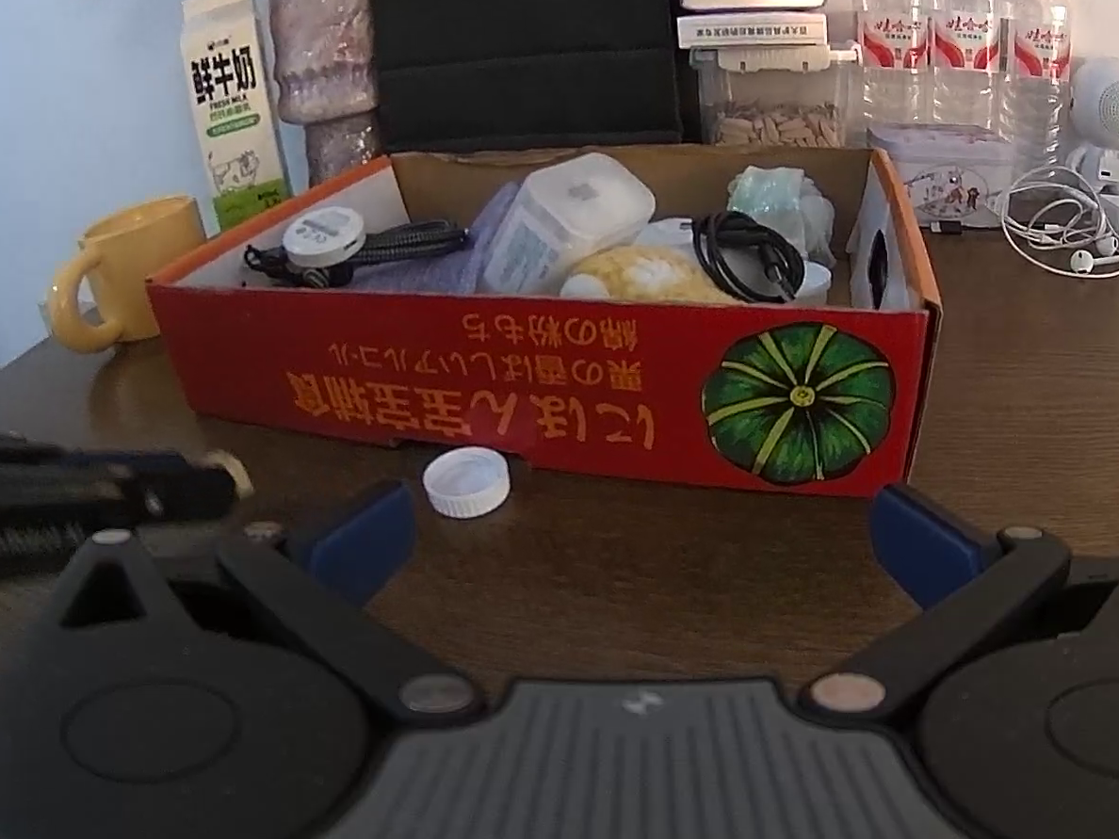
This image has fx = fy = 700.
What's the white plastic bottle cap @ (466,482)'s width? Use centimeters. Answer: 3.0cm, roughly.
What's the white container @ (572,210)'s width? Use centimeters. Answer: 4.0cm, roughly.
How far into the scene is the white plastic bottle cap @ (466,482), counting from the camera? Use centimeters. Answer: Its depth is about 23.3cm.
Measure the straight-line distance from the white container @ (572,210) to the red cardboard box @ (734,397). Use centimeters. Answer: Approximately 11.0cm.
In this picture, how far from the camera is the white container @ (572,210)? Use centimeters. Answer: Its depth is about 27.9cm.
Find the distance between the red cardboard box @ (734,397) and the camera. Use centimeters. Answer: It's roughly 21.5cm from the lens.
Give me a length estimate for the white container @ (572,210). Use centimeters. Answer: It's 7.9cm long.
